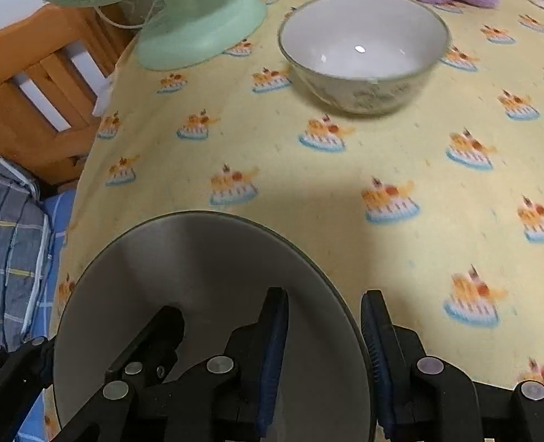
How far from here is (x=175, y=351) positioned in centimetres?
14.3

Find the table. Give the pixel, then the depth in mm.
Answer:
(437, 187), 221 mm

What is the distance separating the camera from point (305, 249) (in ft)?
0.735

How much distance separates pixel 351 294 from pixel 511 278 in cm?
10.8

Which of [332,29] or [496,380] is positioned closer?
[496,380]

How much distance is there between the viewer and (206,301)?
139mm

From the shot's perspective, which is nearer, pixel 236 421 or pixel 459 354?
pixel 236 421

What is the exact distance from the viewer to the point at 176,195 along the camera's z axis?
267 mm

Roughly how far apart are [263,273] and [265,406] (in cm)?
5.2

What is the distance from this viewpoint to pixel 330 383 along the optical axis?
0.327 ft

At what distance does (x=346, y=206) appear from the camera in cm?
23.1

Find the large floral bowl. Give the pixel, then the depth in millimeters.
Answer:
(365, 54), 259 millimeters

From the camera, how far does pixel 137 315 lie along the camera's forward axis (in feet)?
0.447

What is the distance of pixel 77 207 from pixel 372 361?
295 mm

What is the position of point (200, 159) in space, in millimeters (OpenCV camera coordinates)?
(-60, -50, 279)

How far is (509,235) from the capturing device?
0.193 metres

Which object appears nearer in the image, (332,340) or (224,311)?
(332,340)

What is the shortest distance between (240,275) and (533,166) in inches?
9.38

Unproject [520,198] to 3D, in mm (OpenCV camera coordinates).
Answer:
(179, -15, 201)
